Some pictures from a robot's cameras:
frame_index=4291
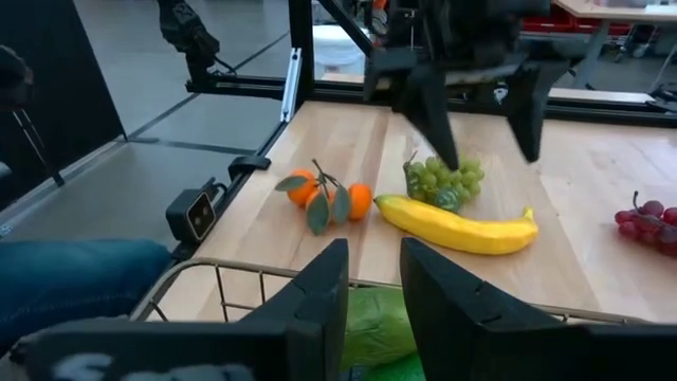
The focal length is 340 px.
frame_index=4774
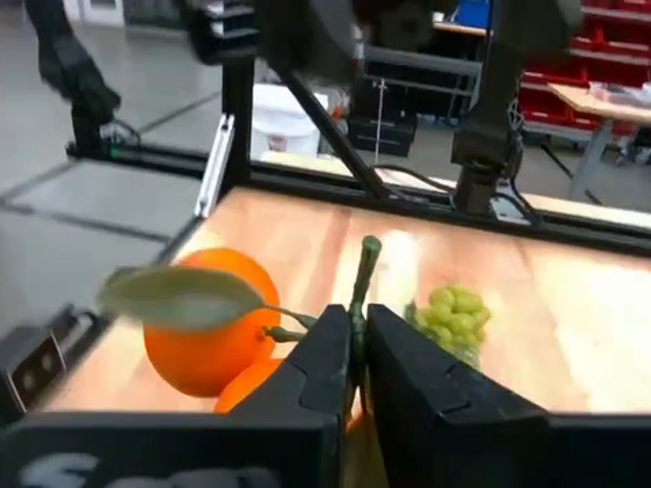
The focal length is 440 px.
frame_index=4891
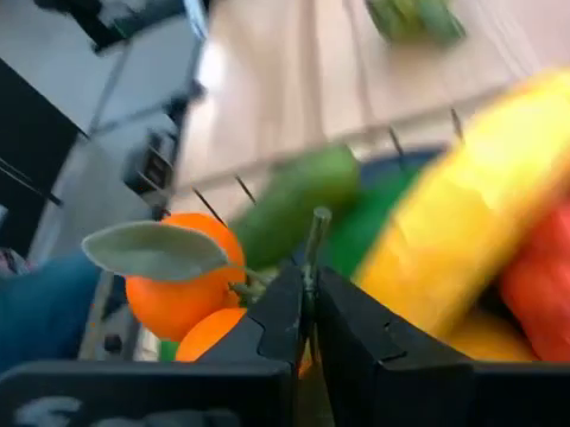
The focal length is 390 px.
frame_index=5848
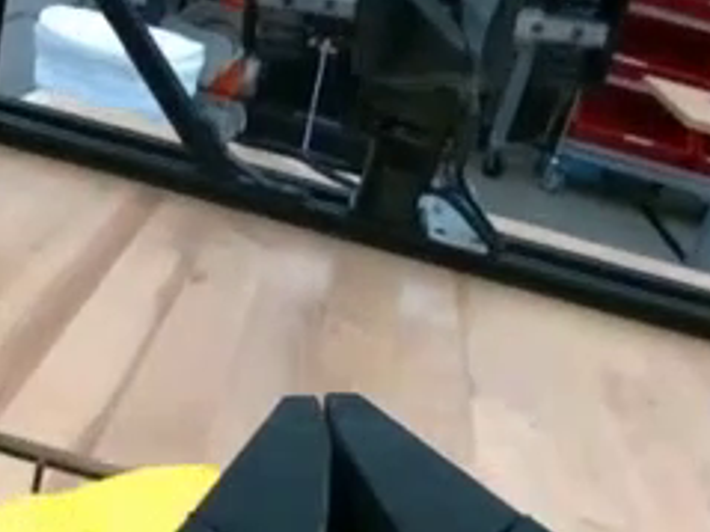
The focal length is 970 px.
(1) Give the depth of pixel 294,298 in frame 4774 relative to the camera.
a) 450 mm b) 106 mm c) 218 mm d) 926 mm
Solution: a
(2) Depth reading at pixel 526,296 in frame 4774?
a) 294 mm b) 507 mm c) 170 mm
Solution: b
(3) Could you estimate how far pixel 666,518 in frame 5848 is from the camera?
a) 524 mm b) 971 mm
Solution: a
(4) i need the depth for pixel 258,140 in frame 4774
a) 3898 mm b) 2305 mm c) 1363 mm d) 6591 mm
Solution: b
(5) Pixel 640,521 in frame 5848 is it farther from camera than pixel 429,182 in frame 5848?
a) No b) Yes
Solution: a
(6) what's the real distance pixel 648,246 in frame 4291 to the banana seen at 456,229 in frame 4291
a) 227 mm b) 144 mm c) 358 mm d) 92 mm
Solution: a
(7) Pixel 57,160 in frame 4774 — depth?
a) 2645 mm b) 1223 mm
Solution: a
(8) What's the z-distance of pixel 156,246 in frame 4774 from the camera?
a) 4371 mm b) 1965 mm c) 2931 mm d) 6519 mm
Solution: b
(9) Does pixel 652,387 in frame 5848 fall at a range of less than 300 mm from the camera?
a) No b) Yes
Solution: a
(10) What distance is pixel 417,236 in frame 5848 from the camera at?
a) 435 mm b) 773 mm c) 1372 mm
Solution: b
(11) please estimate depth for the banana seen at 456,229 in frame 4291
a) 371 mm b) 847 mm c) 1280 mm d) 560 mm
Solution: a
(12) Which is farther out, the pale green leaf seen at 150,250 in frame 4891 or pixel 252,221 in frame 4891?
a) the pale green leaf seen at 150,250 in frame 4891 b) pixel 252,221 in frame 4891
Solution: b
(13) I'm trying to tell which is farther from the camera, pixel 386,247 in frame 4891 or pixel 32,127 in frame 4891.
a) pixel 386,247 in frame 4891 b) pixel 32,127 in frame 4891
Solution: b
